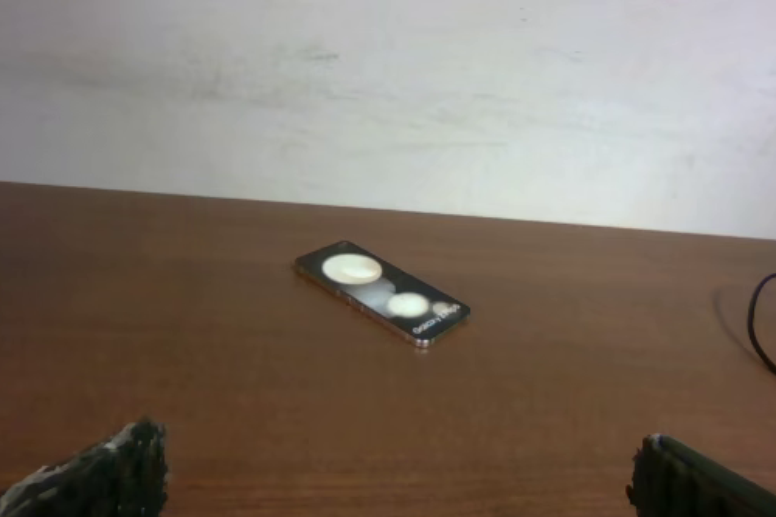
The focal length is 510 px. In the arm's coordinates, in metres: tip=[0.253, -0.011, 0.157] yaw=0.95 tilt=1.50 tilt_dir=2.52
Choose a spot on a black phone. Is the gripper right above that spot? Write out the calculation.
Black phone: at (382, 295)
Spot straight below the gripper: below the picture
Offset right in the picture ≈ -0.010 m
Offset up in the picture ≈ 0.319 m
Picture right, in the arm's axes = (cos(yaw), sin(yaw)) = (cos(0.95), sin(0.95)) = (0.582, 0.813)
Picture up, in the arm's axes = (-sin(yaw), cos(yaw)) = (-0.813, 0.582)
Move = offset right × picture right + offset up × picture up = -0.010 × (0.582, 0.813) + 0.319 × (-0.813, 0.582) = (-0.265, 0.178) m
New position = tip + move = (0.253, -0.011) + (-0.265, 0.178) = (-0.012, 0.167) m
Distance to move = √((-0.265)² + 0.178²) = 0.319 m
Lined up (within 0.02 m)? 0.319 ≥ 0.02, so no
